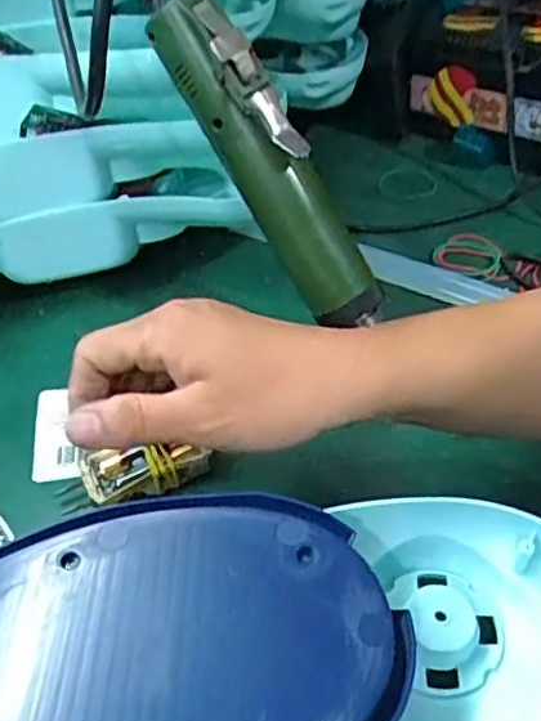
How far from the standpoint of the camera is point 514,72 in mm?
528

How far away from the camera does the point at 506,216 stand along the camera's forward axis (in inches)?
21.41

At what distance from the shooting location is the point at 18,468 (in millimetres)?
416

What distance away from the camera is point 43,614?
0.266 meters

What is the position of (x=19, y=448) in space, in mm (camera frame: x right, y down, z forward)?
(-147, 52, 427)

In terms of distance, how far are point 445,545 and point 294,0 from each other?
14.79 inches

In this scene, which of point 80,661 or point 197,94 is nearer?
point 80,661

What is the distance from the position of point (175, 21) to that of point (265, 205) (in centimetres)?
9.8

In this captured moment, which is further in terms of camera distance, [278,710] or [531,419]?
[531,419]

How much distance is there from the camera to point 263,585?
27.5cm

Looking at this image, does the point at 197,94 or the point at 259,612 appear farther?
the point at 197,94

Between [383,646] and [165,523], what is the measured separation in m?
0.098

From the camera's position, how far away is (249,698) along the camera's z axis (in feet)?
0.806

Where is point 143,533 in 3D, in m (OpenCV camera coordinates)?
(-0.051, 0.069, 0.290)

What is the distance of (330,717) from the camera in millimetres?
240

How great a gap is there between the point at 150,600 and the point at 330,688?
0.244ft

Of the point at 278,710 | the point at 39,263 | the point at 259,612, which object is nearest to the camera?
the point at 278,710

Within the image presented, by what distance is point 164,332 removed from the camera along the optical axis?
30.6cm

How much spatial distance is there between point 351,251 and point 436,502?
155 mm

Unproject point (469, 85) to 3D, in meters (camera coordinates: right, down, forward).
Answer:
(0.147, -0.202, 0.556)

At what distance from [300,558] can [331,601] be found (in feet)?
0.072

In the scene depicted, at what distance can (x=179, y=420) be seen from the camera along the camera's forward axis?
29.7cm

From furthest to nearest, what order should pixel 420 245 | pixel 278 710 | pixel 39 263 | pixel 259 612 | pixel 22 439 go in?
pixel 420 245 → pixel 39 263 → pixel 22 439 → pixel 259 612 → pixel 278 710
